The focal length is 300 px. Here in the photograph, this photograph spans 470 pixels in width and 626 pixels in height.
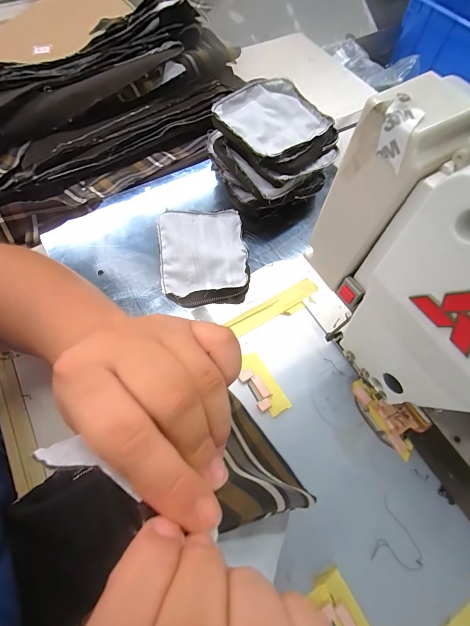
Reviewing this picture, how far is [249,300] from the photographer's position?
375 mm

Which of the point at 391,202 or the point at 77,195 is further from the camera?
the point at 77,195

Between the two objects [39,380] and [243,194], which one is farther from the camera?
[243,194]

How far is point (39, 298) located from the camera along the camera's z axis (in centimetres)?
24.3

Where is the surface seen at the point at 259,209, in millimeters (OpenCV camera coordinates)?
(35, -150, 428)

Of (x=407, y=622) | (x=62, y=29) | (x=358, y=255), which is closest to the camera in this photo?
(x=358, y=255)

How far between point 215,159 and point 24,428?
1.335 feet

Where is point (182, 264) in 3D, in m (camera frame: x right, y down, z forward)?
(-0.066, -0.062, 0.375)

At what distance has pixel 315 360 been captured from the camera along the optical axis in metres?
0.345

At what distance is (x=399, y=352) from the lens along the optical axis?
0.201m

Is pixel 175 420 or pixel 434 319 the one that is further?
pixel 434 319

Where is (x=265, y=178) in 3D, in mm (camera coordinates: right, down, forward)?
(39, -172, 378)

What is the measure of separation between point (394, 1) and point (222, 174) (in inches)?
45.44

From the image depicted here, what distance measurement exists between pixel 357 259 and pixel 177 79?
19.22 inches

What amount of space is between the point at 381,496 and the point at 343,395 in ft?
0.319

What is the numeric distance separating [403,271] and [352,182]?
0.191 ft

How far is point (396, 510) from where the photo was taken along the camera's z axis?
0.918ft

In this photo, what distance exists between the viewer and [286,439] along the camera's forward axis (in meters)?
0.306

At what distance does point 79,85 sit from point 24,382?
1.450ft

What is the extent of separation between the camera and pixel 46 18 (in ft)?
2.367

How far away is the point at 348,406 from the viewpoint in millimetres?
323

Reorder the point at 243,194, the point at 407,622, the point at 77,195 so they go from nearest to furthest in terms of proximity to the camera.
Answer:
the point at 407,622, the point at 243,194, the point at 77,195

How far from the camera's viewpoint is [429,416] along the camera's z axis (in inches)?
11.33
